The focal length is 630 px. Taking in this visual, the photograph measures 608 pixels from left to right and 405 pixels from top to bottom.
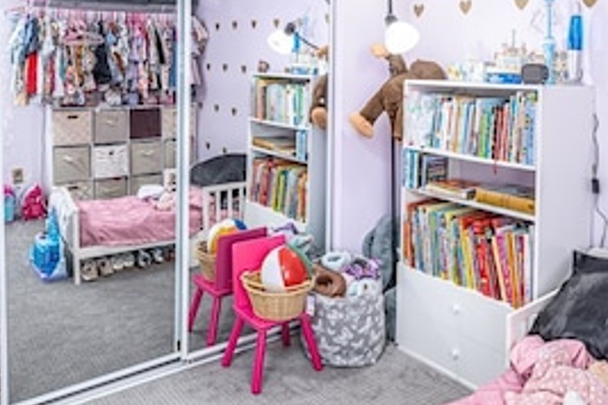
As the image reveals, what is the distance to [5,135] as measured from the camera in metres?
2.45

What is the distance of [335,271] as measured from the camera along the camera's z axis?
304 cm

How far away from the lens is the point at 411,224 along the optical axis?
2.96 meters

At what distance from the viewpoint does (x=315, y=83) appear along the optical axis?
123 inches

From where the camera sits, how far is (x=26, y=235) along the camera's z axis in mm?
2677

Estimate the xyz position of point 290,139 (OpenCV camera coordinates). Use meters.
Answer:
(-0.06, -0.33, 3.18)

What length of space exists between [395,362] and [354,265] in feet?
1.56

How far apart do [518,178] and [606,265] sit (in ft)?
2.18

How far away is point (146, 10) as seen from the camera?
2.77 metres

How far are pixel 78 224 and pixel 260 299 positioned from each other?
3.05 ft

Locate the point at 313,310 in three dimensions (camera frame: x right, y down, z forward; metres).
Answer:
(0.05, 0.47, 2.98)

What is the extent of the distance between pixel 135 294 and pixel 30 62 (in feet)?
3.88

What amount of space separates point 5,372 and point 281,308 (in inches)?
41.3

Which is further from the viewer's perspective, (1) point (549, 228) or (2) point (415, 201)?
(2) point (415, 201)

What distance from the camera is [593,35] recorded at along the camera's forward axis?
2.45 meters

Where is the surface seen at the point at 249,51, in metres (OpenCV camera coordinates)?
(-0.26, -0.73, 2.97)

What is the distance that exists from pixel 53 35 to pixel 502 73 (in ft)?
6.22

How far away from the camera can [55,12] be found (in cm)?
265

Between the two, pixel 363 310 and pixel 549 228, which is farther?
pixel 363 310

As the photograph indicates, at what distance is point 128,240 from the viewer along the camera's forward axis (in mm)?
3089
